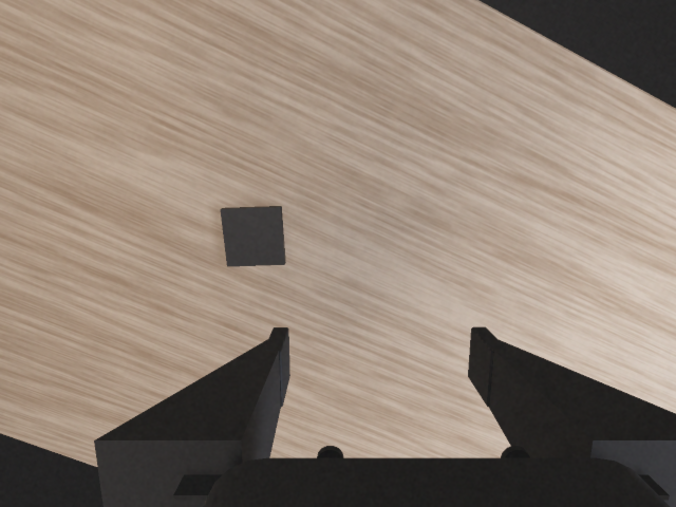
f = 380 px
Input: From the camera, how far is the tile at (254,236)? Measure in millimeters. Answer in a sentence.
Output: The camera is separated from the tile at (254,236) by 334 millimeters.
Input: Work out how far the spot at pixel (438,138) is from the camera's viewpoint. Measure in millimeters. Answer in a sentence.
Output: In this image, the depth of the spot at pixel (438,138) is roughly 319 millimeters.
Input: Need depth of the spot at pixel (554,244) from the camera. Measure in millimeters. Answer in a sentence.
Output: The spot at pixel (554,244) lies at roughly 343 millimeters from the camera.
